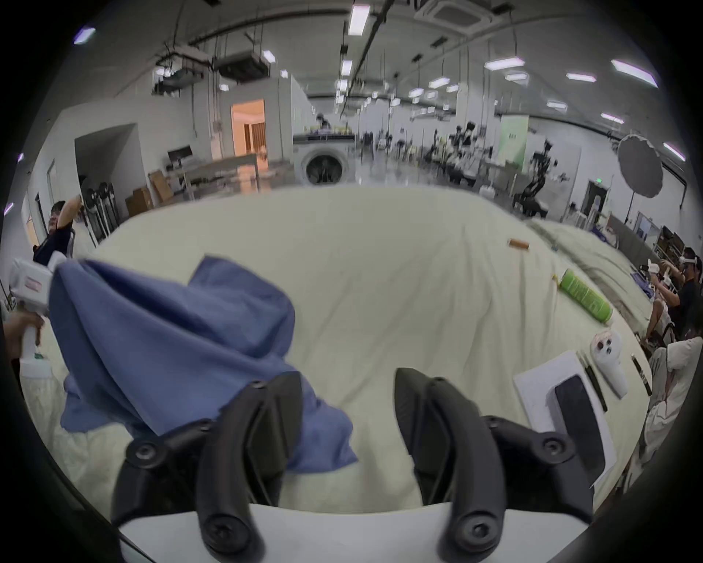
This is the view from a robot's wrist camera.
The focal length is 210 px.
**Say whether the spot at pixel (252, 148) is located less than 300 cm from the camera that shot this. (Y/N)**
N

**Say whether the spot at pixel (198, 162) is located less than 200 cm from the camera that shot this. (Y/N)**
N

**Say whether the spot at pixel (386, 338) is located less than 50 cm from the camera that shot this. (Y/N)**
Y

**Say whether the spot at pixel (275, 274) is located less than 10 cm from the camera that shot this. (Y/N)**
N

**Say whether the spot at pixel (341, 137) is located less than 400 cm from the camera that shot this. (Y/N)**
Y

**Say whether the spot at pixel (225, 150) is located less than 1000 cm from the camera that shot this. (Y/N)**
Y

